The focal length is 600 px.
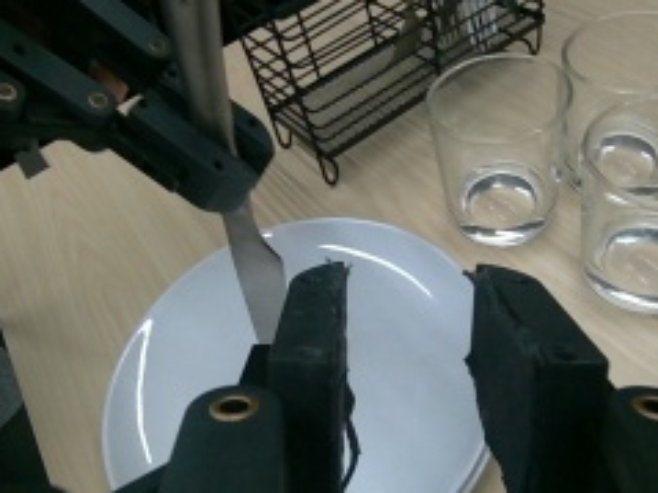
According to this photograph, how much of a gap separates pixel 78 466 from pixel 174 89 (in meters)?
0.226

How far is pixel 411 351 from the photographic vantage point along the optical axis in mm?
305

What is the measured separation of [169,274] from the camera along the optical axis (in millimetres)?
398

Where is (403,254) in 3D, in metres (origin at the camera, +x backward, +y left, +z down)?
(-0.335, -0.042, 0.005)

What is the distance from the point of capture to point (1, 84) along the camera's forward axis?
6.21 inches

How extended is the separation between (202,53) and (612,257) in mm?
217

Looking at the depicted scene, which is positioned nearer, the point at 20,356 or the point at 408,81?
the point at 20,356

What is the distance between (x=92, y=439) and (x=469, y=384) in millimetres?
205

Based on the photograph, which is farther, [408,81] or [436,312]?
[408,81]

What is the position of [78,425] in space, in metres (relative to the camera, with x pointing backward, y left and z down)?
(-0.335, 0.139, 0.100)

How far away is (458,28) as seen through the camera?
43.2 cm

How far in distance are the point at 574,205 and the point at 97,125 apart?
0.920ft

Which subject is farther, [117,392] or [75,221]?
[75,221]

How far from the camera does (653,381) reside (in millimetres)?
271

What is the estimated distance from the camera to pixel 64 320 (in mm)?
393

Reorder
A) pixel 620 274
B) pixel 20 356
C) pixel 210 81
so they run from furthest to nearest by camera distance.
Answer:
pixel 20 356
pixel 620 274
pixel 210 81

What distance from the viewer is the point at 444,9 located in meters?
0.426

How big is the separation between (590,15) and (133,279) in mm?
406

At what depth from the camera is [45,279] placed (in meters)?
0.425

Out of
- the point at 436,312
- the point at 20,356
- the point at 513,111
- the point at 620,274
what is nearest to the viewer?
the point at 620,274

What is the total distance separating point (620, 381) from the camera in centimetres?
27.5

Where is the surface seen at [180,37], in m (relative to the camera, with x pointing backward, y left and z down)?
(-0.144, 0.035, -0.049)

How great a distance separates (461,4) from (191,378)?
0.314 meters
